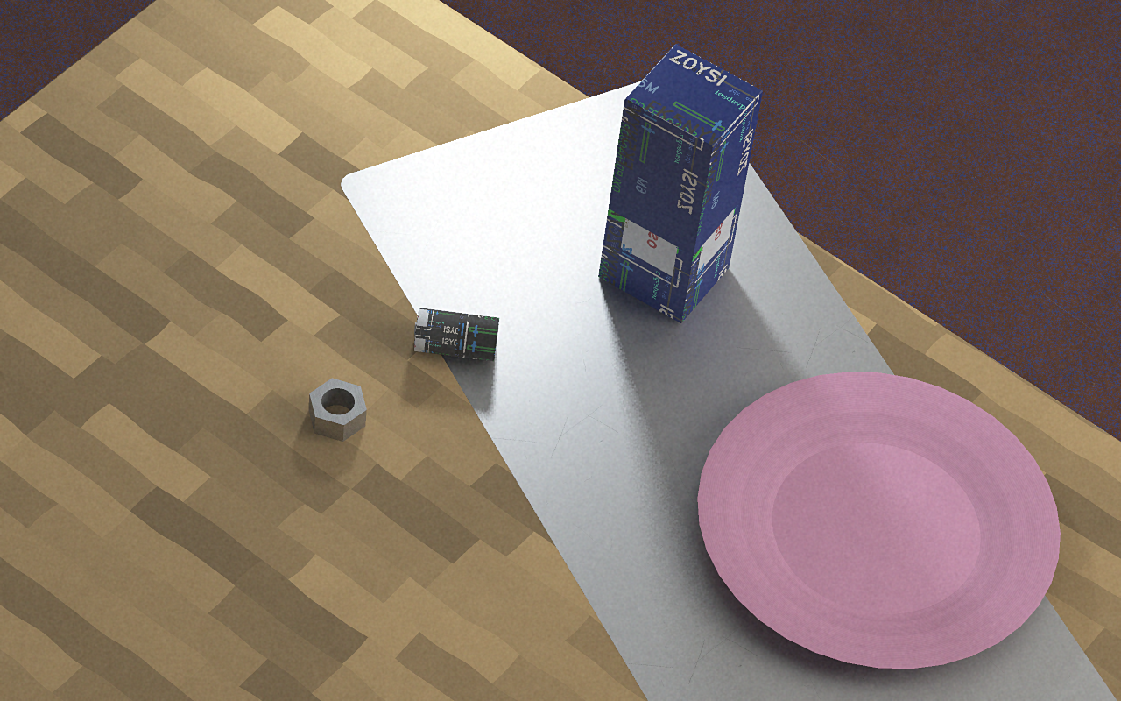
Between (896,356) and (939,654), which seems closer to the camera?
(939,654)

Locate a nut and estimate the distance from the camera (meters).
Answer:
(339, 397), 2.740 meters

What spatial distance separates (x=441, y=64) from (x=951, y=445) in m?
0.532

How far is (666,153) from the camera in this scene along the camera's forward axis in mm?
2700

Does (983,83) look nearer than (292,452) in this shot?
No

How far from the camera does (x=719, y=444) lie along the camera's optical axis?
273.2 centimetres

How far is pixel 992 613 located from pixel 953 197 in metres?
1.494

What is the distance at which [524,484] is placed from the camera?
8.913ft

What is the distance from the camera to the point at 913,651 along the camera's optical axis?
263.6 centimetres

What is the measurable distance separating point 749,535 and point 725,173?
26.8 cm

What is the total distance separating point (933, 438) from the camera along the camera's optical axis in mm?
2765

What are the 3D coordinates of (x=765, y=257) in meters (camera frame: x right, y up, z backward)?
(0.159, 0.072, -2.873)

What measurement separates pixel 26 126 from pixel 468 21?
372mm

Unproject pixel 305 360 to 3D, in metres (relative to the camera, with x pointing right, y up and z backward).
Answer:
(-0.191, -0.008, -2.771)

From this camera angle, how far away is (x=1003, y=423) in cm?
279.1

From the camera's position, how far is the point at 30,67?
13.488 feet

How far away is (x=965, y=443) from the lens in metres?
2.761

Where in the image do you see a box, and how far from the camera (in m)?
[679,182], 2.714 m

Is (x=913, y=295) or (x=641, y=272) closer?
(x=641, y=272)
